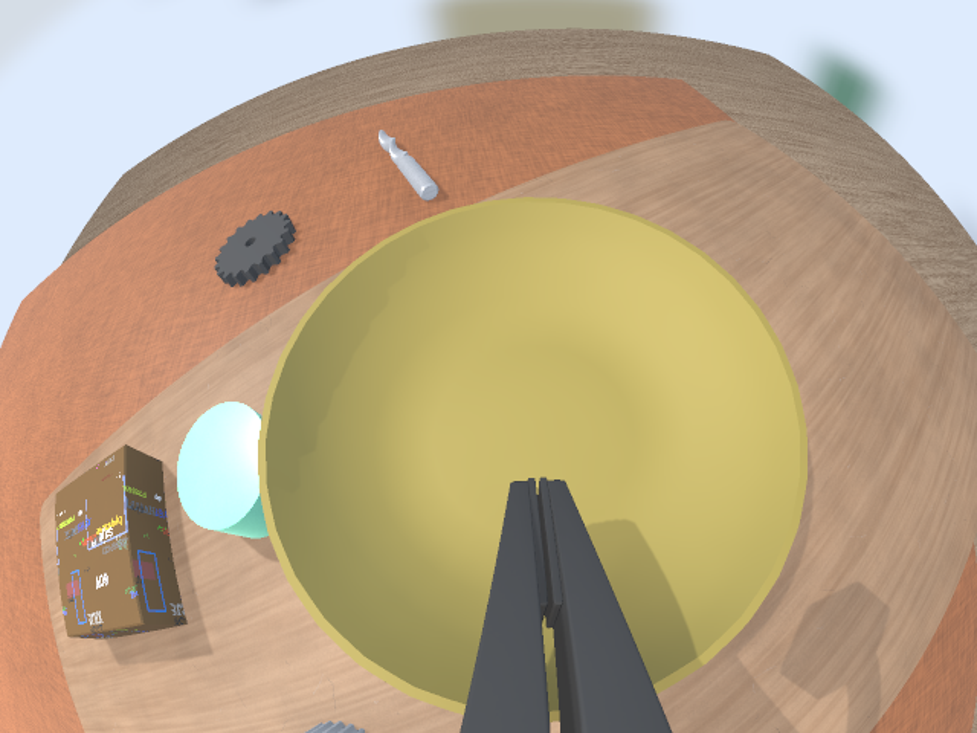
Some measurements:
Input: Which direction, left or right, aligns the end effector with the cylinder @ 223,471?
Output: The answer is left.
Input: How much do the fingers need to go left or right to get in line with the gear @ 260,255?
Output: For the gear @ 260,255: 13.7cm to the left.
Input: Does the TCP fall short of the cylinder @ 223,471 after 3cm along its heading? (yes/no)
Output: no
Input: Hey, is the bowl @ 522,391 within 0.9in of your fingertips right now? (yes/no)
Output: no
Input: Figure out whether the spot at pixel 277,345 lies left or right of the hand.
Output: Going by the photo, left.
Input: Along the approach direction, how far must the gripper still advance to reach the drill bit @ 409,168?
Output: 16.7cm more.
